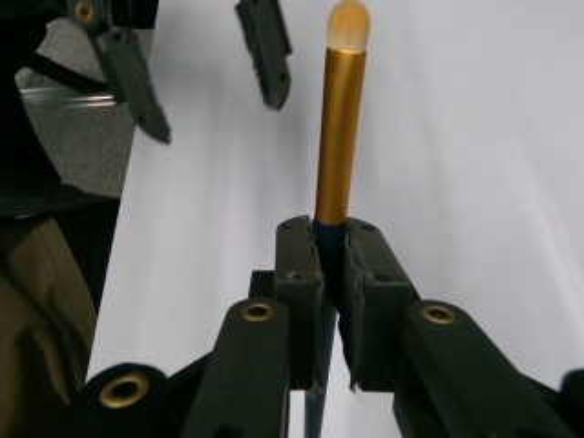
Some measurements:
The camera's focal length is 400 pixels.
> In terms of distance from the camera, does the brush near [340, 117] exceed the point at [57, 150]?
No.
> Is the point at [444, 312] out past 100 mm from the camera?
No.
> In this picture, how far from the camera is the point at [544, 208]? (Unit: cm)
Its depth is about 24.1 cm.
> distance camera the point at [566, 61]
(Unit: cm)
The depth is 29.7 cm.
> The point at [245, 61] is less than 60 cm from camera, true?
Yes.
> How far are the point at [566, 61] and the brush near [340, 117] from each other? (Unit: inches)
They're about 12.2 in apart.
